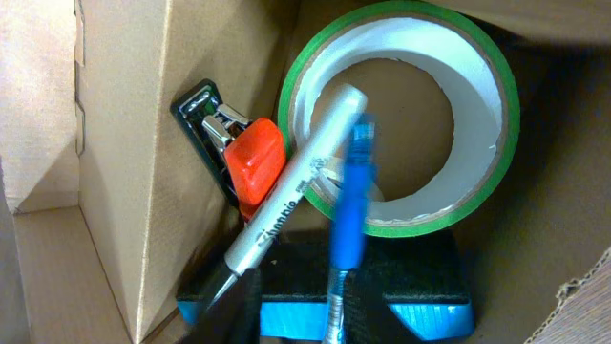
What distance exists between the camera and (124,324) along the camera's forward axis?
6.41 inches

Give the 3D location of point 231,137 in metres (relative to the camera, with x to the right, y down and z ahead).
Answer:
(-0.024, -0.011, 0.100)

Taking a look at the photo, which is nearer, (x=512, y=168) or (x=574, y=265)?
(x=574, y=265)

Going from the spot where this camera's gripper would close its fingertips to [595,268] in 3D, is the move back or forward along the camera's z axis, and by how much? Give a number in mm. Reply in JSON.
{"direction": "back", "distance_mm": 18}

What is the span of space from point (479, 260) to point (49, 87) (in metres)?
0.25

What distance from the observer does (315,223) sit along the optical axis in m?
0.21

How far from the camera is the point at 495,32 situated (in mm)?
116

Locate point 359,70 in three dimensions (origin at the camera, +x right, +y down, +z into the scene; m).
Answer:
(0.029, -0.056, 0.170)

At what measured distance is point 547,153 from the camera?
0.12 metres

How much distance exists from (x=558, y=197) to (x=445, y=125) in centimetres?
7.3

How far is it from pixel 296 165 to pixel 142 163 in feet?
0.19

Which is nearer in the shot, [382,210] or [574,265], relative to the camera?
[574,265]

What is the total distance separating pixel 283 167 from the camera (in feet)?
0.39

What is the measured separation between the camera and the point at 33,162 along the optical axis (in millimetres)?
200

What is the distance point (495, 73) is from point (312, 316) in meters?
0.12

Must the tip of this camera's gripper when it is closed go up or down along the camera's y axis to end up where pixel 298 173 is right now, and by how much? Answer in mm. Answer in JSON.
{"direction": "up", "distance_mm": 33}

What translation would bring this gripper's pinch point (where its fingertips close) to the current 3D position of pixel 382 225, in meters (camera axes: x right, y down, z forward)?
(0.030, -0.013, 0.025)

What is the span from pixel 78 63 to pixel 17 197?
3.96 inches

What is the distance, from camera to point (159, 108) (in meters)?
0.10

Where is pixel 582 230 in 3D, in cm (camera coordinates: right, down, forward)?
(7.6, 1.6, 8.5)

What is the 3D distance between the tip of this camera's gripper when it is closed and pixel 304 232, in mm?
120

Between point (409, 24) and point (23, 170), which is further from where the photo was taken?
point (23, 170)

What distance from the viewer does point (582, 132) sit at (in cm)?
10.1

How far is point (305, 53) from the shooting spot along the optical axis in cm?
11.9

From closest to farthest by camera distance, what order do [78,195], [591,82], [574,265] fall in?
[574,265], [591,82], [78,195]

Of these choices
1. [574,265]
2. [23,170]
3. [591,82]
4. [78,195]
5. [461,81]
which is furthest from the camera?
[78,195]

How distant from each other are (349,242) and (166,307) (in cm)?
11.0
